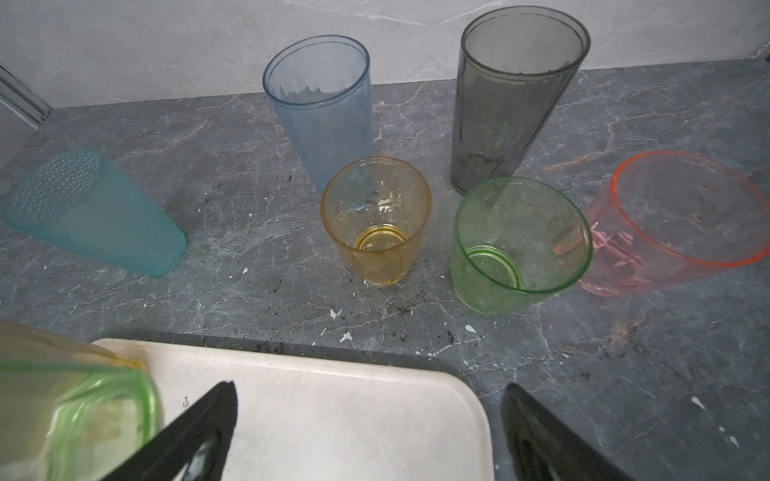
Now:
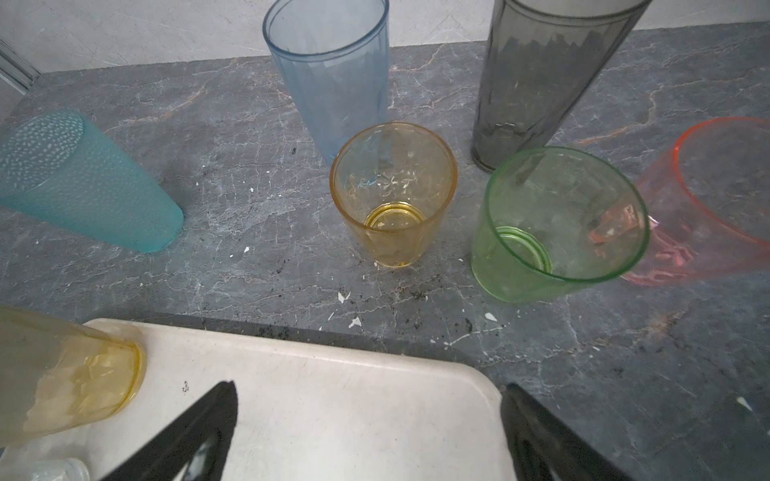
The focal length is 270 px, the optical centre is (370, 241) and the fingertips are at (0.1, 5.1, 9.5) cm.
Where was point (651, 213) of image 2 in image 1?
[602, 231]
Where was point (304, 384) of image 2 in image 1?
[298, 396]
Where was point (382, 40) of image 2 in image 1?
[365, 90]
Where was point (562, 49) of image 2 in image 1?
[516, 97]
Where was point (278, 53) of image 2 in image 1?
[276, 102]
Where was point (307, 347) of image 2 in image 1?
[301, 361]
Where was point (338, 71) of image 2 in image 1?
[328, 115]
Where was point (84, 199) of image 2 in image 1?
[98, 227]
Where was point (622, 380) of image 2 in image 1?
[589, 384]
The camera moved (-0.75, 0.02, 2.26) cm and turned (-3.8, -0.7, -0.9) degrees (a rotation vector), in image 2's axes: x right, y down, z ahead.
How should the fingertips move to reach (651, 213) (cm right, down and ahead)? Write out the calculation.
Match in image 1: (602, 231)
Lens distortion: small
With the camera's turn undone = (602, 231) rotated by (3.8, 0.7, 0.9) degrees = (609, 217)
Shift in x = 609 − 651 = -42 px
Pixels from centre = 609 − 370 = 239 px
Depth = (focal length × move right − pixels from centre × move ahead) ÷ shift = (270 × (-0.75) − 239 × 2.26) ÷ (-42) = (-202.5 − 540.14) ÷ (-42) = -742.64 ÷ (-42) = 17.7 cm
Right of the camera ≈ 18.5 cm
Down from the camera ≈ -1.7 cm
From the fingertips = (right, down, depth) − fingertips = (18.5, -1.7, 17.7) − (0.1, 5.1, 9.5) = (18.4, -6.8, 8.2) cm
Between the fingers? no
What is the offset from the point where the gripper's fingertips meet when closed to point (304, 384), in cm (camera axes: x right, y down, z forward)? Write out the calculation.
Match in image 1: (298, 396)
Lens distortion: small, but non-square pixels can throw off triangulation
Estimated depth ≈ 21.3 cm
Right of the camera ≈ -5.2 cm
Down from the camera ≈ 10.5 cm
From the fingertips = (right, down, depth) − fingertips = (-5.2, 10.5, 21.3) − (0.1, 5.1, 9.5) = (-5.3, 5.4, 11.8) cm
Between the fingers? no
